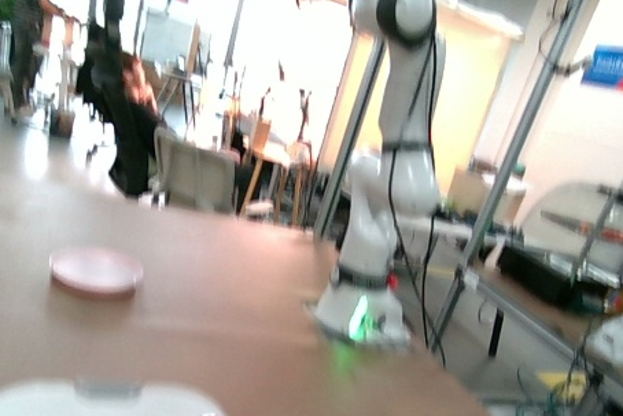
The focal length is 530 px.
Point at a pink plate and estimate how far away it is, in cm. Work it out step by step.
Pixel: (92, 272)
Edges: (51, 272), (142, 272)
Size in pixels = 142 - 51 = 91 px
Physical size ~ 17.9 cm
Depth = focal length * physical size / size in pixels = 530 * 17.9 / 91 = 104.3 cm
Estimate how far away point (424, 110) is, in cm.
100.7
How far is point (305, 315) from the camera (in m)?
1.216
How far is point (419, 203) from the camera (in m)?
1.052
